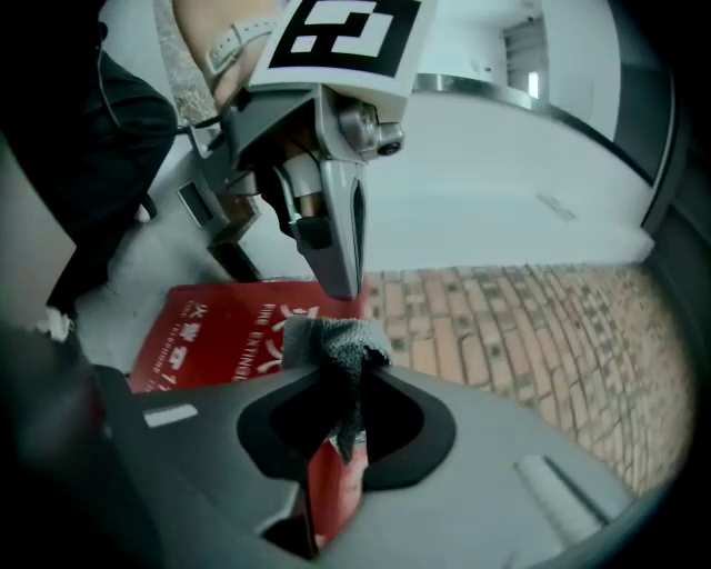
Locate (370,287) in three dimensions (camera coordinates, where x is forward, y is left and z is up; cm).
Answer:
(50.1, -5.0, -2.4)

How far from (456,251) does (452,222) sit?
0.091 m

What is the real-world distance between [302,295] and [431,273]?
1.322ft

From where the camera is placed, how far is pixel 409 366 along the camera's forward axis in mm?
335

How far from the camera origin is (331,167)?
0.067 meters

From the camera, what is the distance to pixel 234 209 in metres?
0.565

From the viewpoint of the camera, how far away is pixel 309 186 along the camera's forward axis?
7.3cm

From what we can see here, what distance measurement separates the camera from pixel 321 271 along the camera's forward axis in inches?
4.26

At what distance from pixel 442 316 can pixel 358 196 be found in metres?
0.391

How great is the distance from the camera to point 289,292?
0.266 meters

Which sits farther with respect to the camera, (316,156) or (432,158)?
(432,158)

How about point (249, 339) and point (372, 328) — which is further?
point (249, 339)

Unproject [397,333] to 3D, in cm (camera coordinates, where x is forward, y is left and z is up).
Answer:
(39.2, -10.5, -13.3)

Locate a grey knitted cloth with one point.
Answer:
(337,339)

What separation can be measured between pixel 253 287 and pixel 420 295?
0.411m

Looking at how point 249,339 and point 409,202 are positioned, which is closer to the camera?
point 249,339

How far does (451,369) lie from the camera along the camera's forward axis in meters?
0.310

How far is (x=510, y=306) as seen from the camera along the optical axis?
0.368m
